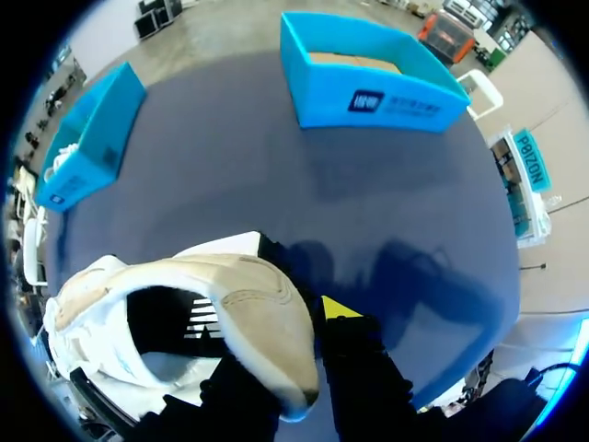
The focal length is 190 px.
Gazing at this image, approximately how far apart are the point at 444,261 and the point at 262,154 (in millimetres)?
383

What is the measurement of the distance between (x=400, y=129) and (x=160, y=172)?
49.1cm

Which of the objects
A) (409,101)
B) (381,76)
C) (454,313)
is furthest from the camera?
(454,313)

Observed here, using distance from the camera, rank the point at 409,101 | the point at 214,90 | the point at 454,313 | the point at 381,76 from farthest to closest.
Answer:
the point at 214,90 > the point at 454,313 > the point at 409,101 > the point at 381,76

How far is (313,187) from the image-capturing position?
0.29m

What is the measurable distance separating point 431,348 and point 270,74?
0.68 m

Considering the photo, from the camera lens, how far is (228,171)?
0.934 feet

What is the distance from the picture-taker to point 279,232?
276 mm

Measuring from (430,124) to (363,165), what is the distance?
22.1cm

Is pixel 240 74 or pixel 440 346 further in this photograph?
pixel 240 74

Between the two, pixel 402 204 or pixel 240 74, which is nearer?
pixel 402 204

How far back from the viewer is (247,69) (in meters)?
0.34

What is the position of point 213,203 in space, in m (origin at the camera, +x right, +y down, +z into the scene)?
(-0.143, -0.034, 0.272)

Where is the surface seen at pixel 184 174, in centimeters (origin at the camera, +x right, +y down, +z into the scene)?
(-21.0, -8.9, 27.5)

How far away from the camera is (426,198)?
0.32 metres

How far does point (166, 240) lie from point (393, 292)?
0.38 metres

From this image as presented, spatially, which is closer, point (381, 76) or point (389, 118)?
point (381, 76)

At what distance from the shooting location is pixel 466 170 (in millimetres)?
359

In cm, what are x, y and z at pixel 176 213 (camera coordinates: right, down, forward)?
(-21.2, -2.1, 26.1)

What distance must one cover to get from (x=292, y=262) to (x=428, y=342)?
0.30 m

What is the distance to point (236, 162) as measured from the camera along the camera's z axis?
0.949ft

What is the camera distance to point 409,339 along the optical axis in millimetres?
263

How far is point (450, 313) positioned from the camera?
281mm
